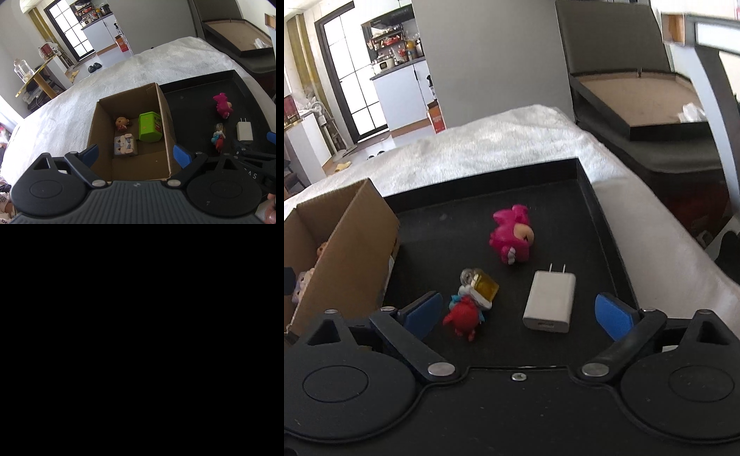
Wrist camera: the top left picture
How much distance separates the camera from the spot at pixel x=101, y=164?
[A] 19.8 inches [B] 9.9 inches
B
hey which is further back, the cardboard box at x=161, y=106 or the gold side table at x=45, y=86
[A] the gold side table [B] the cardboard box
A
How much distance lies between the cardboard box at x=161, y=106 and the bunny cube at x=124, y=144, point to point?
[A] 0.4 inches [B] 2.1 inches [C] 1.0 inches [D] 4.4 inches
D
